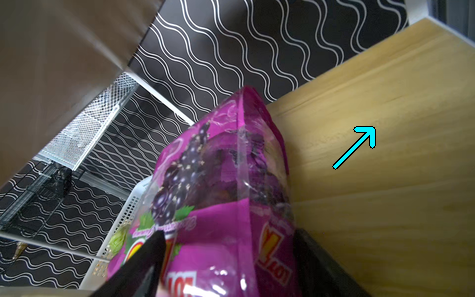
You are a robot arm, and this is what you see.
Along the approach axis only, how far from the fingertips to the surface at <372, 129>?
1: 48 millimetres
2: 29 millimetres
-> 1
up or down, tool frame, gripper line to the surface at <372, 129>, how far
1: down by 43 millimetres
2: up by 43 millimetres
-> 2
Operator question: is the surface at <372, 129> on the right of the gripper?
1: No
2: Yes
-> 2
